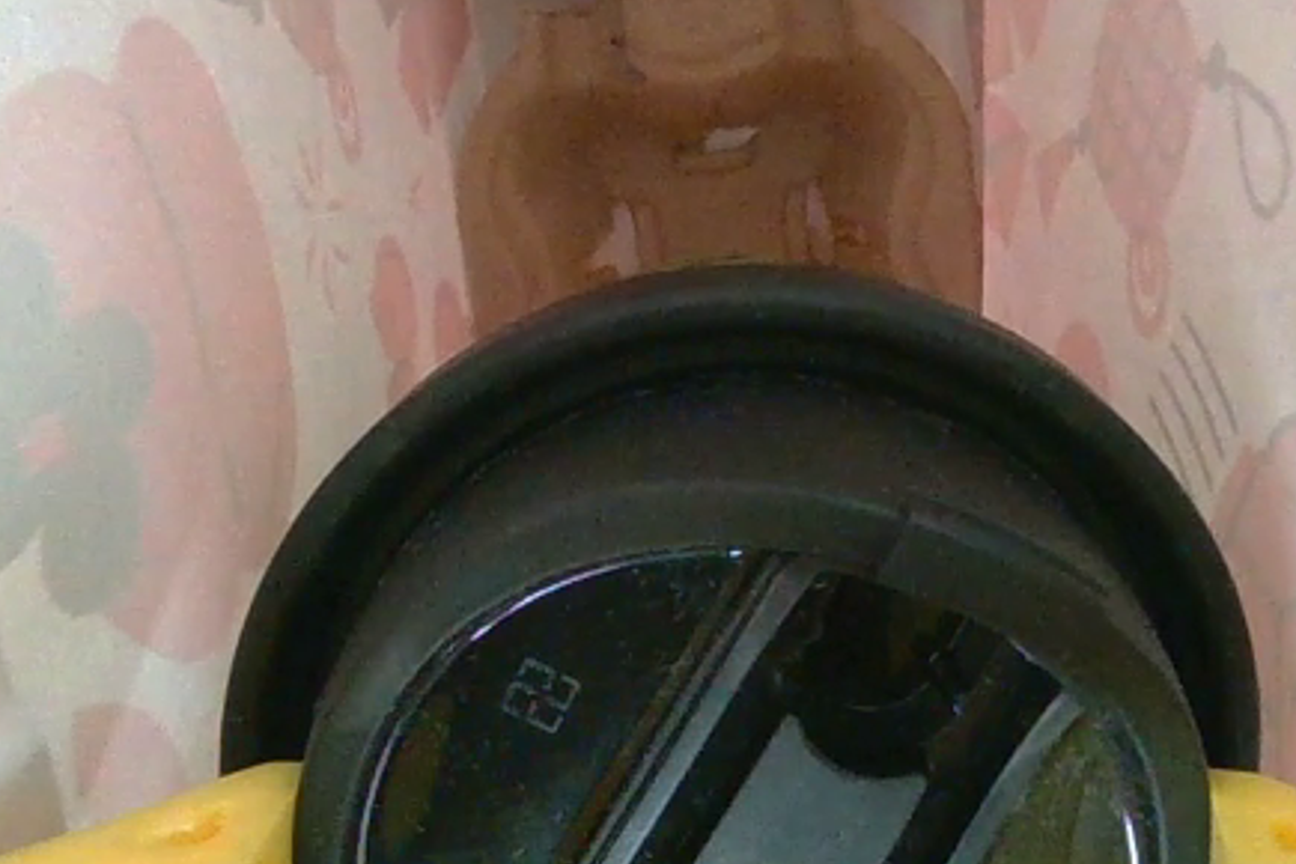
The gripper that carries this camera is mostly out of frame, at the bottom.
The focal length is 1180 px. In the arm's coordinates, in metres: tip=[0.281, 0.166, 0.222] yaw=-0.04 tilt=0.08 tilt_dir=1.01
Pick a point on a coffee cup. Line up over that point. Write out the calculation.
Coffee cup: at (740, 674)
Going straight down, the gripper lands at: (745, 840)
Offset right in the image ≈ -0.001 m
Offset up in the image ≈ 0.020 m
Image right, in the arm's axes = (cos(yaw), sin(yaw)) = (cos(-0.04), sin(-0.04)) = (0.999, -0.040)
Image up, in the arm's axes = (-sin(yaw), cos(yaw)) = (0.040, 0.999)
Move = offset right * image right + offset up * image up = -0.001 * (0.999, -0.040) + 0.020 * (0.040, 0.999) = (0.000, 0.020) m
Target = tip + move = (0.281, 0.166) + (0.000, 0.020) = (0.281, 0.186) m
Length of the move = sqrt(0.000^2 + 0.020^2) = 0.02000 m
Lined up already (within 0.02 m)? 0.02000 >= 0.02, so no
